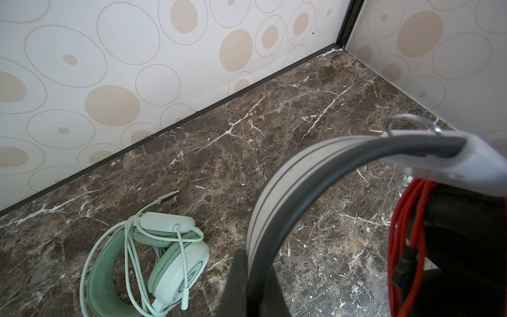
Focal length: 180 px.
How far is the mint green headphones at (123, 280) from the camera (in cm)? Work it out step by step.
Physical size ≈ 23.5 cm
Opposite edges: (80, 305), (203, 235)
Size in the image = √((203 − 80)² + (305 − 235)²) = 142 px
Distance = focal length × physical size / size in the image = 180 × 23.5 / 142 = 29.8 cm
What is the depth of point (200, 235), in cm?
31.4
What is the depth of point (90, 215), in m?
0.402
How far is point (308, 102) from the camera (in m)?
0.521
